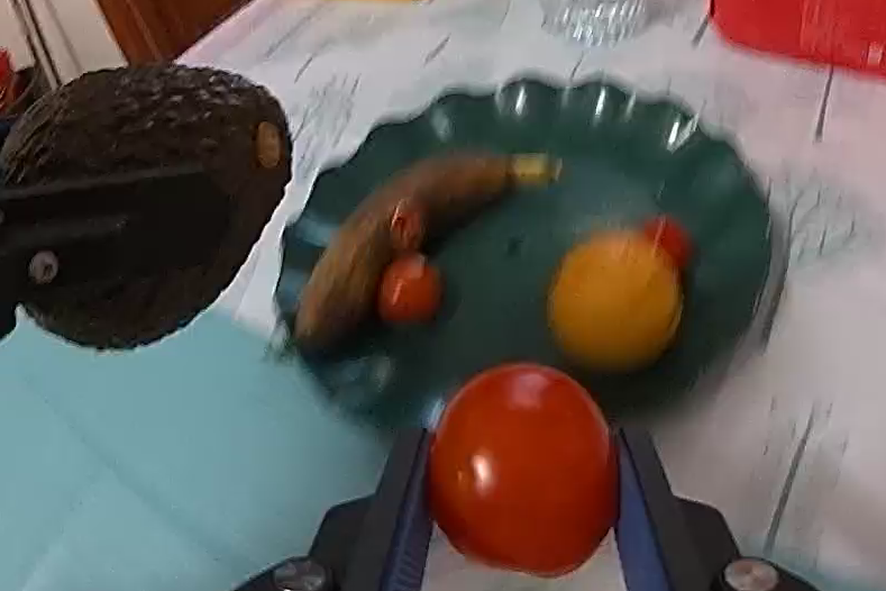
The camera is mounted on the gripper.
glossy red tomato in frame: 1
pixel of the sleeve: not in view
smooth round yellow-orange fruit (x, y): (615, 298)
